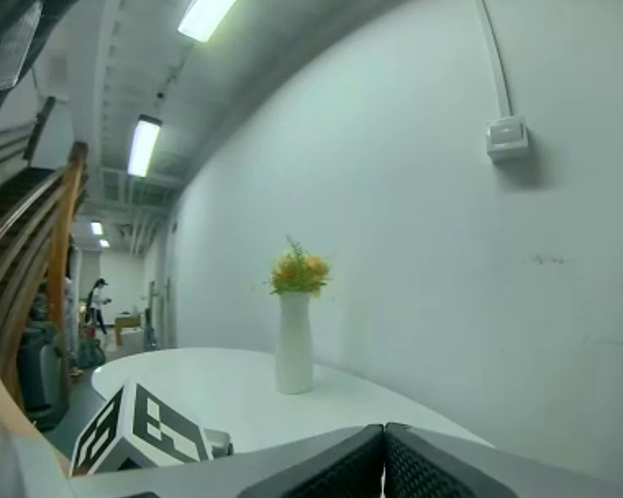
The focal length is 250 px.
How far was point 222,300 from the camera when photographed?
1467 millimetres

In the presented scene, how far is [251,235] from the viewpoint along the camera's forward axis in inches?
47.46

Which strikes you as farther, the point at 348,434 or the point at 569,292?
the point at 569,292

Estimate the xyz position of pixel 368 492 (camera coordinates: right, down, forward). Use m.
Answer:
(0.016, 0.099, 0.070)

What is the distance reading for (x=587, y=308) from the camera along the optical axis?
0.225m

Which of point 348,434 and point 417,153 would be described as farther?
point 417,153

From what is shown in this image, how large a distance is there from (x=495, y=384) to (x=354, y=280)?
0.432 metres

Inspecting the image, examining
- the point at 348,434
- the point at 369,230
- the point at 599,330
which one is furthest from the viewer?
the point at 369,230

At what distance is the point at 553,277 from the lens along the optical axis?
28.1 centimetres

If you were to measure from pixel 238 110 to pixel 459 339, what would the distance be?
1884 mm

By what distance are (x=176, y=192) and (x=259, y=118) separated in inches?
101.23

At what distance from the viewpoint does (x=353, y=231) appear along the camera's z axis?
2.236 feet

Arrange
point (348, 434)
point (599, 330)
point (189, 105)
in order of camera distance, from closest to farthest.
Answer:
1. point (348, 434)
2. point (599, 330)
3. point (189, 105)

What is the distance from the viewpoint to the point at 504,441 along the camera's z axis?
0.286 meters

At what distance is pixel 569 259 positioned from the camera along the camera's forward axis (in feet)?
0.859

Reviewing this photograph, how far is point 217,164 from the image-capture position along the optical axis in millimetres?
1842

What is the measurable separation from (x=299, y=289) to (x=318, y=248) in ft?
0.849

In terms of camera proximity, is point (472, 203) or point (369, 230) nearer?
point (472, 203)

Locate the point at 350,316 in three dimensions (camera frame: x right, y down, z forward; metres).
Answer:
(0.101, 0.187, 0.657)

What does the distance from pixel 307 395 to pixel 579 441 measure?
0.565 m

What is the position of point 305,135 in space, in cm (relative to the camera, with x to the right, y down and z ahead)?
(-3.5, -42.9, 93.6)

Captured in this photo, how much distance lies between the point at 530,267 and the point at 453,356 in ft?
0.791

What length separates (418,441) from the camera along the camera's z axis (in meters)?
0.068
